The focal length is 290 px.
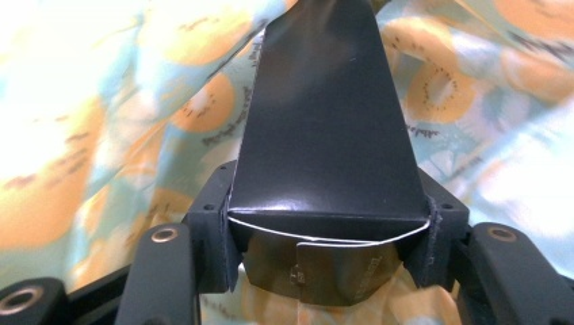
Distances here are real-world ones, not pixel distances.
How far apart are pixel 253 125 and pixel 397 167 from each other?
1.76 inches

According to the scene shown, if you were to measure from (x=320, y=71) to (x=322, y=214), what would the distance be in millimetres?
64

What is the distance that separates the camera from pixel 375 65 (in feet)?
0.38

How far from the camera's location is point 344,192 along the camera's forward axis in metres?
0.08

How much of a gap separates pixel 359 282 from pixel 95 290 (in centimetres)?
6.7

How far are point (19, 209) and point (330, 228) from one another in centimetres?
17.4

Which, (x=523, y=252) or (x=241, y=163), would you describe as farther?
(x=241, y=163)

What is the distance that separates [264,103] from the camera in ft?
0.33

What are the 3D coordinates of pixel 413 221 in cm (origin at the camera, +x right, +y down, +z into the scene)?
(3.2, 1.5, 7.3)

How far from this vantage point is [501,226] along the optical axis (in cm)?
6.9

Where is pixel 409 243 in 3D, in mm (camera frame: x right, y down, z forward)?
(32, 21, 76)

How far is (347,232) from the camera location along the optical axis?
0.242 ft

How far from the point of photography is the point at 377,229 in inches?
2.89

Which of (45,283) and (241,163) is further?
(241,163)

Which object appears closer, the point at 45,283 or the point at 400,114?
the point at 45,283

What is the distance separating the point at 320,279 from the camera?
0.279 ft

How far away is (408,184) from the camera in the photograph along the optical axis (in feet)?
0.26

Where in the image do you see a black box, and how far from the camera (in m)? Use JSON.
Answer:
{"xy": [325, 127], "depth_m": 0.091}
